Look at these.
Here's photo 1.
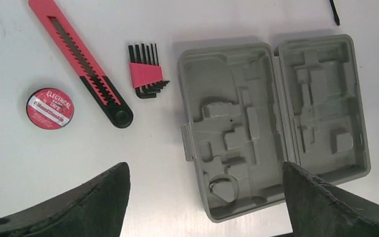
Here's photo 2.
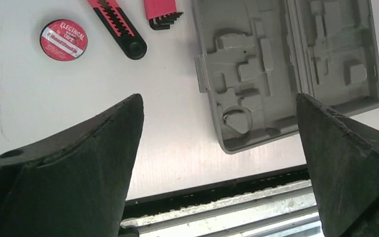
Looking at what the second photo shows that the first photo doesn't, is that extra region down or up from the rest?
down
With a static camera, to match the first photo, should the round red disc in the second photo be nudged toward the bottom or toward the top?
toward the bottom
